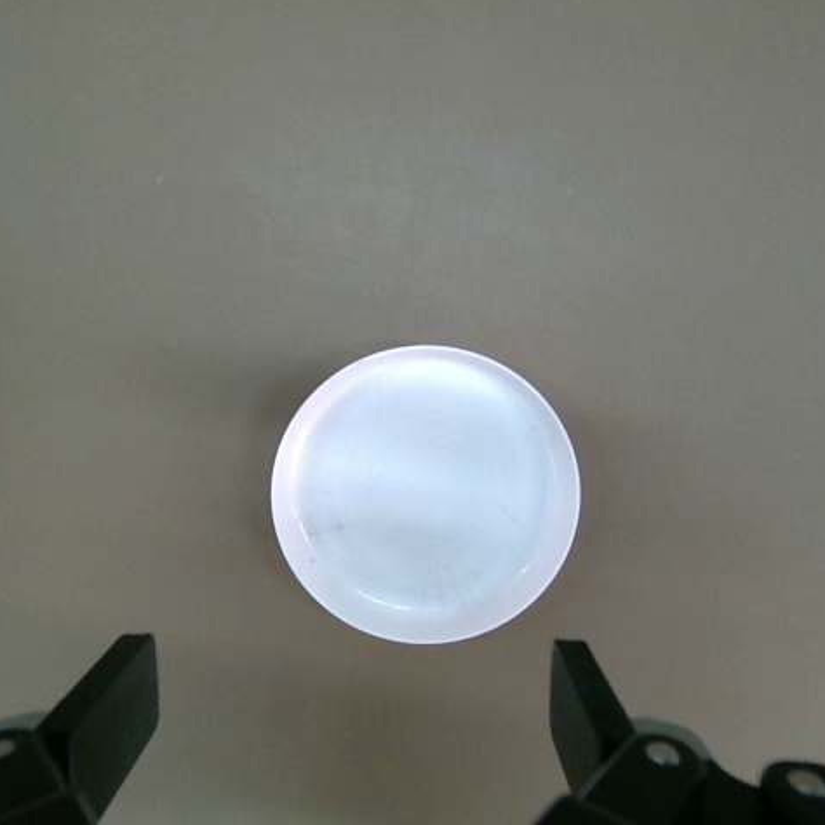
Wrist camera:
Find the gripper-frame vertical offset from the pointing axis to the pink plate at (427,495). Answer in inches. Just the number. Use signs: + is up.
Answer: -0.9
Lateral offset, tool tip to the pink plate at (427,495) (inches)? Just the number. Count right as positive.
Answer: +1.1
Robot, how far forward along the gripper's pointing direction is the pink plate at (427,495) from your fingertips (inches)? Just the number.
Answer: 10.1
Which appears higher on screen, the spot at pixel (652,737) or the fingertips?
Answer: the fingertips
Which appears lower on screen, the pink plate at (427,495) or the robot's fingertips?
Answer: the robot's fingertips
